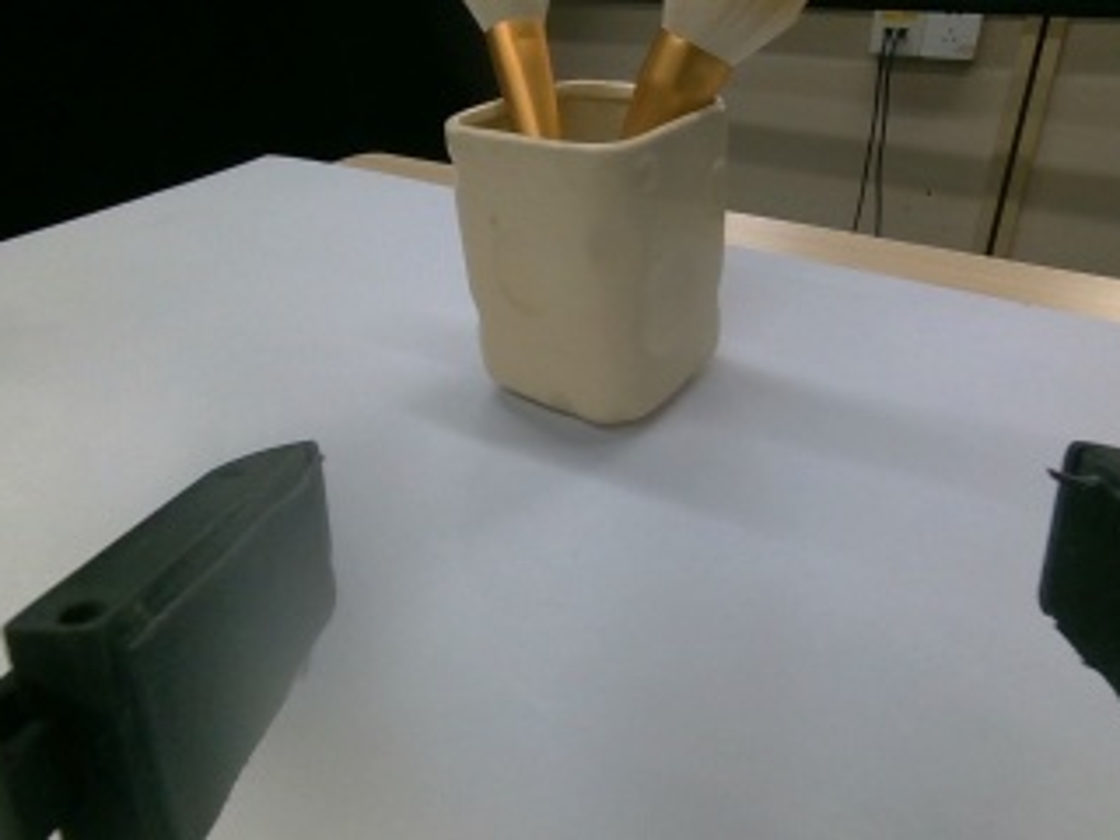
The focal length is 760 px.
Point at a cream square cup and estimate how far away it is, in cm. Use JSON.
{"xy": [589, 208], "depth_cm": 23.9}
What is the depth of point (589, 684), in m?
0.201
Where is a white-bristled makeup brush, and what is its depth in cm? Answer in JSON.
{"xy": [673, 85], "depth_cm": 25.8}
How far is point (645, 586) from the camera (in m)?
0.228
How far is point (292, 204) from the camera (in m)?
0.532
